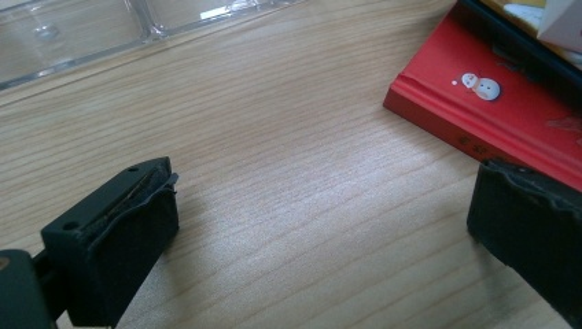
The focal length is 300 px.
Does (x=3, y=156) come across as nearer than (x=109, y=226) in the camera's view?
No

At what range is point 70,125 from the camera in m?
0.11

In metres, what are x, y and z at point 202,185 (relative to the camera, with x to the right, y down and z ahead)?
(-0.030, 0.007, 0.100)

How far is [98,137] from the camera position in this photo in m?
0.11

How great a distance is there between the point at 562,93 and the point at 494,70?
0.88 inches

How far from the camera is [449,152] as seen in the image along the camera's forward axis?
0.343 ft

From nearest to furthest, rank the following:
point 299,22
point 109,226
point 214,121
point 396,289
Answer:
1. point 109,226
2. point 396,289
3. point 214,121
4. point 299,22

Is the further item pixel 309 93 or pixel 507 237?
pixel 309 93

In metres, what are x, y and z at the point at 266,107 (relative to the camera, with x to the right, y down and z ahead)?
(-0.009, -0.022, 0.113)

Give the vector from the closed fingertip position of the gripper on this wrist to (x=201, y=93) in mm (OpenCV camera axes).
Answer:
(-45, -30, 5)

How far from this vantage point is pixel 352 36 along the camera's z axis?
0.13 meters

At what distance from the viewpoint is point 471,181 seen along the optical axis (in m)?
0.10

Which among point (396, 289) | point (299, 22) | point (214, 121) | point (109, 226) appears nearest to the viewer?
point (109, 226)

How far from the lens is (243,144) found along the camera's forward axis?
107mm

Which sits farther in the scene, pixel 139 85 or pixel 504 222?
pixel 139 85

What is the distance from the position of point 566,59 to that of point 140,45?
153 millimetres

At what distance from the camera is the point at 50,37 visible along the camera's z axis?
0.427 feet

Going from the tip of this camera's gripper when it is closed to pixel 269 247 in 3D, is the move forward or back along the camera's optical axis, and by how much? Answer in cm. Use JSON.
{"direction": "back", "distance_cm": 2.0}

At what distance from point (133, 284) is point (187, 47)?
99mm

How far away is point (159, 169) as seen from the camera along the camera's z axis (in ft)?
0.26

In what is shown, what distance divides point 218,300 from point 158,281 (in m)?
0.02

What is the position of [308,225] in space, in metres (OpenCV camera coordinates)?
(0.005, 0.019, 0.094)

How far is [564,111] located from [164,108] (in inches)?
5.53

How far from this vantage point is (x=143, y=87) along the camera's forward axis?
11.8 cm

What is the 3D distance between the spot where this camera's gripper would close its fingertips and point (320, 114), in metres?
0.02

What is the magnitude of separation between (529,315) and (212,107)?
0.395ft

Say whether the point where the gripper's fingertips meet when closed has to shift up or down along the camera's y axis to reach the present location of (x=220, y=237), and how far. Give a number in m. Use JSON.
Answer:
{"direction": "down", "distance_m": 0.021}
